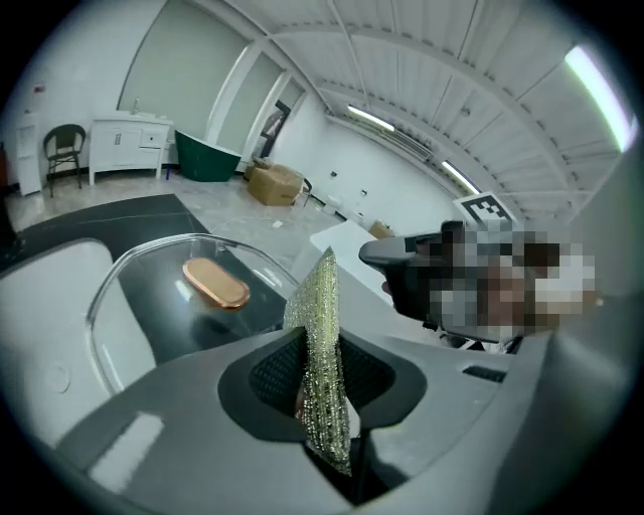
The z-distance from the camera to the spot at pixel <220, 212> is 5.4 feet.
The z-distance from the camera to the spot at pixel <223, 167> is 7.0 feet.
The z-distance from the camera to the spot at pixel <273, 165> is 9.0 feet.
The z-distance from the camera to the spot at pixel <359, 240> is 5.2 feet.
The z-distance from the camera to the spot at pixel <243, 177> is 10.2 feet.
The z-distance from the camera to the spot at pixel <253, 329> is 0.6 feet.
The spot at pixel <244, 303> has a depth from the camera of 0.4 feet.
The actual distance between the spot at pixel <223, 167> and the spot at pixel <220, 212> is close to 3.8 feet.
